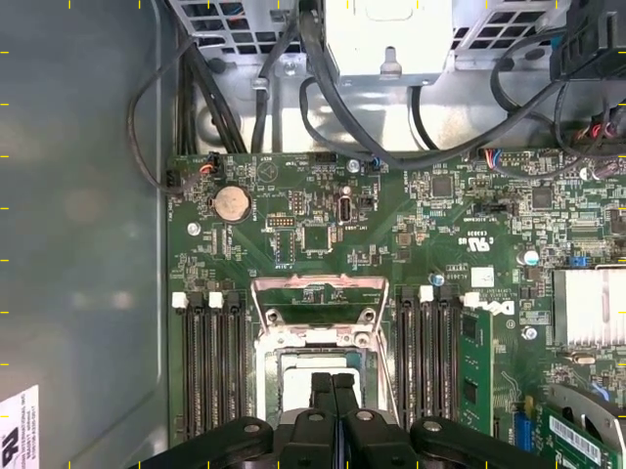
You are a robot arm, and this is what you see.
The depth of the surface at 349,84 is 15 cm.
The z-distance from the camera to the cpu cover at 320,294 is 23 cm.
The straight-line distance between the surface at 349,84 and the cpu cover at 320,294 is 12 cm.
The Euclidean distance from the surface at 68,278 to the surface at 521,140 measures 25 cm.
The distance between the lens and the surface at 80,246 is 15 cm.
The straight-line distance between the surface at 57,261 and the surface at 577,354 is 26 cm.
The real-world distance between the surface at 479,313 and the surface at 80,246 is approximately 19 cm.
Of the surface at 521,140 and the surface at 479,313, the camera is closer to the surface at 479,313.
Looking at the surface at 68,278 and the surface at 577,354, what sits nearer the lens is the surface at 68,278.
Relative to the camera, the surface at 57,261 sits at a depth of 13 cm.
